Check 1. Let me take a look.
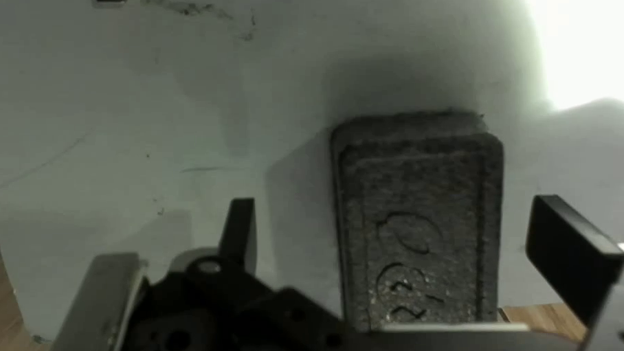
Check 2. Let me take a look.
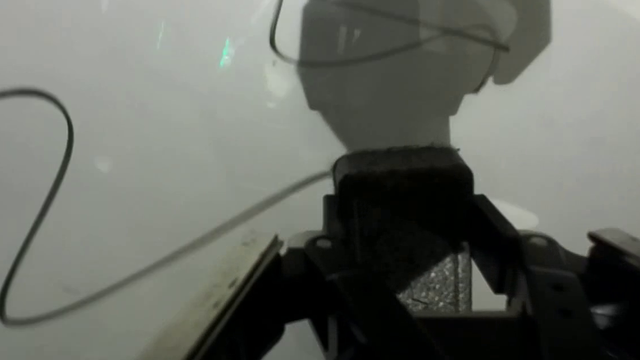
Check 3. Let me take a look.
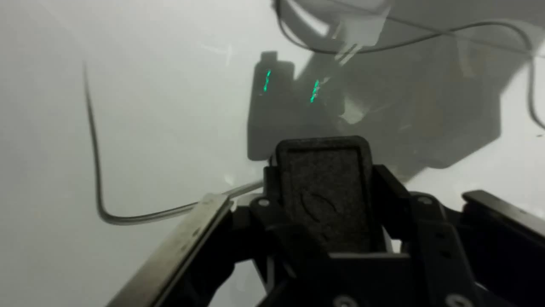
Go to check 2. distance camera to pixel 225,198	24 cm
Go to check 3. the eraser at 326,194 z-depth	16 cm
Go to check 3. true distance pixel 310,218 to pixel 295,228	6 cm
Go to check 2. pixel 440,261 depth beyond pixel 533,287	6 cm
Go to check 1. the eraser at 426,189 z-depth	15 cm
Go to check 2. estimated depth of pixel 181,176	23 cm
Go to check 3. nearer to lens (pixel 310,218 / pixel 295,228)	Pixel 295,228
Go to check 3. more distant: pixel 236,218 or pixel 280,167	Pixel 280,167
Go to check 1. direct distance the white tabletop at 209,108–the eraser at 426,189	8 cm
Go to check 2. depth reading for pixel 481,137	24 cm
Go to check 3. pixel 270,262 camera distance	10 cm
